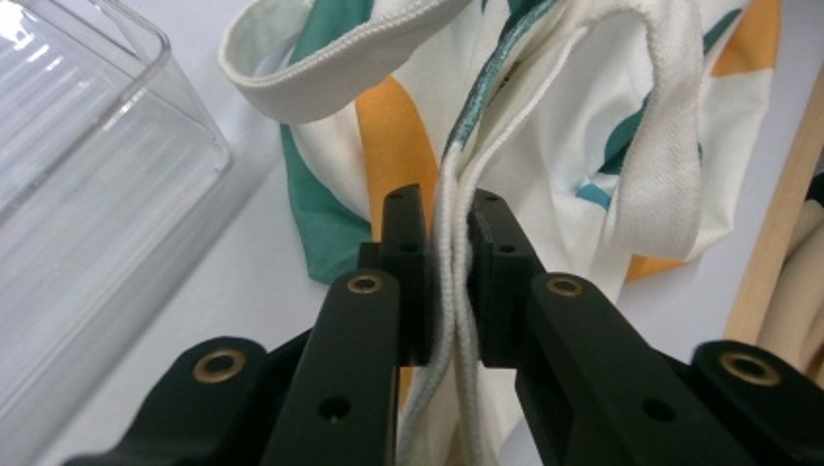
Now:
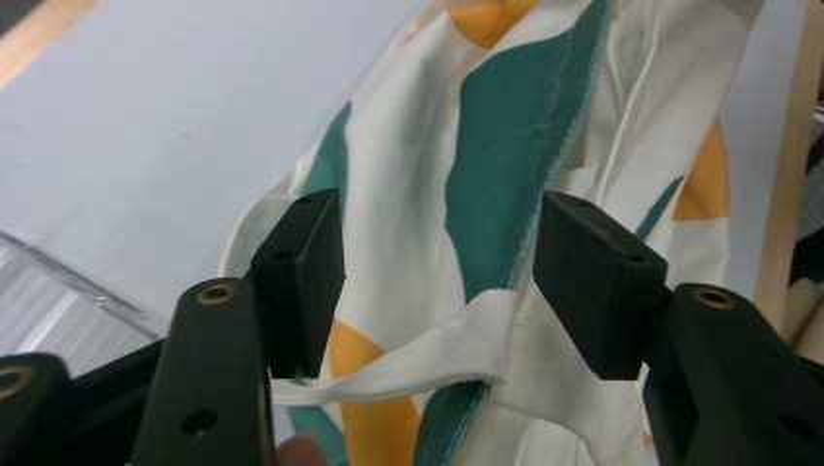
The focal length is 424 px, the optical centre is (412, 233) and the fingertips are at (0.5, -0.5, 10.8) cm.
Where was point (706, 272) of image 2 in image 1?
[743, 121]
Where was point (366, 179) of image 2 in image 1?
out of view
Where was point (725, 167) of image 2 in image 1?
[778, 23]
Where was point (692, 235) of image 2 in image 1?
[732, 89]
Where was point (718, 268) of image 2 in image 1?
[756, 117]
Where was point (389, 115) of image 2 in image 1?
out of view
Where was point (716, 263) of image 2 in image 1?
[755, 111]
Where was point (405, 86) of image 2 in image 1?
out of view
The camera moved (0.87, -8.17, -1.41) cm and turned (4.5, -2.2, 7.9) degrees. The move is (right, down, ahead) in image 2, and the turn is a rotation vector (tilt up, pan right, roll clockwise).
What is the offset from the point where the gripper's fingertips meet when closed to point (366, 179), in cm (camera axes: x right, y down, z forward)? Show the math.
In image 1: out of view, so can't triangulate
Depth ≈ 18.8 cm
Right of the camera = (x − centre x) × depth / focal length = (366 − 412) × 18.8 / 424 = -2.0 cm
Down from the camera = (y − centre y) × depth / focal length = (179 − 233) × 18.8 / 424 = -2.4 cm
Offset = (right, down, depth) − fingertips = (-2.0, -2.4, 18.8) − (0.5, -0.5, 10.8) = (-2.5, -1.9, 8.0) cm
If I closed now, would that point be between the fingertips? no
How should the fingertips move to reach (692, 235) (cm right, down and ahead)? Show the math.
In image 1: (732, 89)
Lens distortion: small
With the camera's turn undone = (732, 89) rotated by (-4.5, 2.2, -7.9) degrees = (728, 78)
Shift in y = 78 − 235 = -157 px
Pixels from centre = 78 − 233 = -155 px
Depth = (focal length × move down − pixels from centre × move ahead) / shift = (424 × (-8.17) − (-155) × (-1.41)) / (-157) = (-3464.08 − 218.55) / (-157) = -3682.63 / (-157) = 23.5 cm
Right of the camera ≈ 15.8 cm
Down from the camera ≈ 0.1 cm
Offset = (right, down, depth) − fingertips = (15.8, 0.1, 23.5) − (0.5, -0.5, 10.8) = (15.3, 0.6, 12.7) cm
If I closed now, would that point be between the fingertips? no
